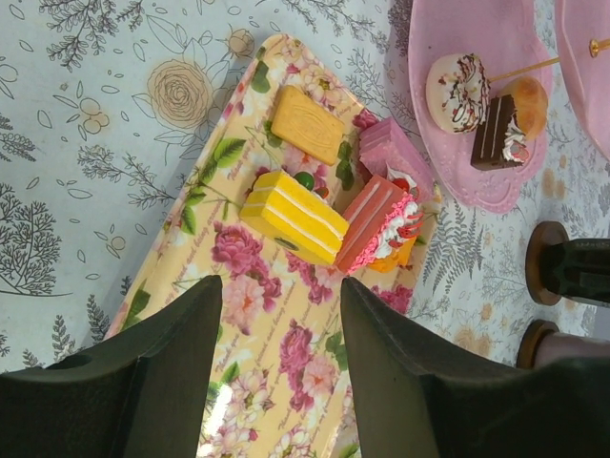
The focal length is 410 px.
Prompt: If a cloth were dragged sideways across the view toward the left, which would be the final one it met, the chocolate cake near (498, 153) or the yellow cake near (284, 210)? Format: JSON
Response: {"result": "the yellow cake"}

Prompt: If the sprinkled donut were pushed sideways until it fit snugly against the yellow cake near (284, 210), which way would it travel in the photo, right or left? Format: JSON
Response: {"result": "left"}

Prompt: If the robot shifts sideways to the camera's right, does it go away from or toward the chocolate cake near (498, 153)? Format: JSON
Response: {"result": "toward"}

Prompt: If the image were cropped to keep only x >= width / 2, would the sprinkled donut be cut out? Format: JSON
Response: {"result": "no"}

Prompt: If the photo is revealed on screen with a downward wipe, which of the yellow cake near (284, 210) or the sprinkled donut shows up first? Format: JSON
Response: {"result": "the sprinkled donut"}

